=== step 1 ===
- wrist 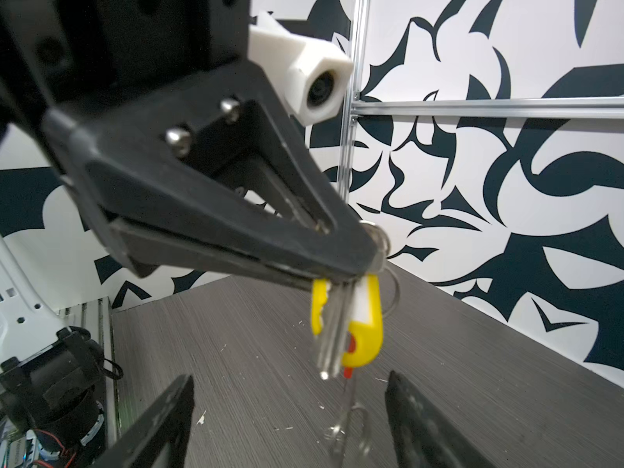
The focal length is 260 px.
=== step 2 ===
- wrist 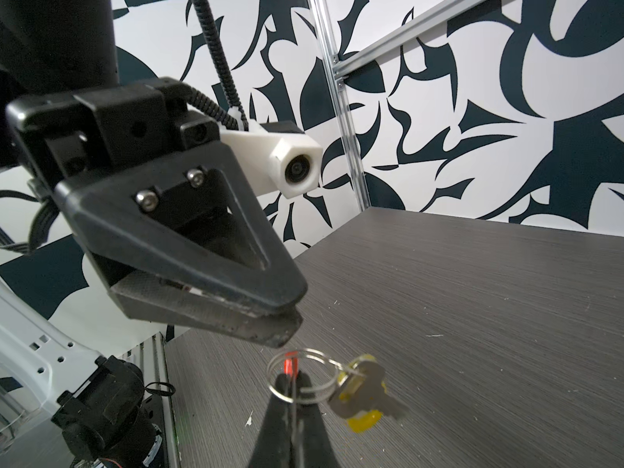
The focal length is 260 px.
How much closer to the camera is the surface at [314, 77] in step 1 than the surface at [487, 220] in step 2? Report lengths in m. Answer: 0.486 m
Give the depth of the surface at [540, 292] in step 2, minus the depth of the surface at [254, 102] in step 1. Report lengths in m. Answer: 0.327 m
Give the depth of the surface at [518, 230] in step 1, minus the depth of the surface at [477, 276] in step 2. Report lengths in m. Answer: 0.111 m
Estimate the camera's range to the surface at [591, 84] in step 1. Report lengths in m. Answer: about 0.477 m
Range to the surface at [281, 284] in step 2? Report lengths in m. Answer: about 0.091 m
